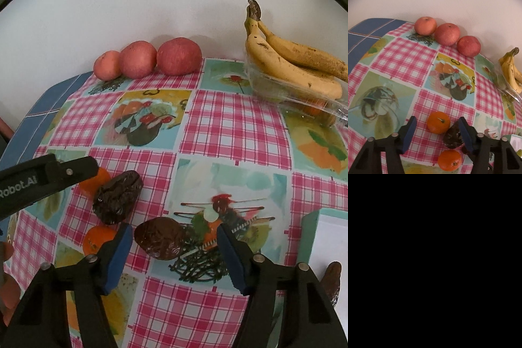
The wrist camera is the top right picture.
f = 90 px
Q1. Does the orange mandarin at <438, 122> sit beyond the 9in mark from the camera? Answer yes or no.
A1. no

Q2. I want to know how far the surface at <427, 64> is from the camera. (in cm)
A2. 18.8cm

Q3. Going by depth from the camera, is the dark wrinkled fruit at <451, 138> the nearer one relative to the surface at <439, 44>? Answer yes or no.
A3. yes

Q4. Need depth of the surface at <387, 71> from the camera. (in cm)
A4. 15.4cm

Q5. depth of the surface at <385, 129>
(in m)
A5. 0.111m

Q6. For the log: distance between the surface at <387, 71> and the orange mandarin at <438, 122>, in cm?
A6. 13.4cm

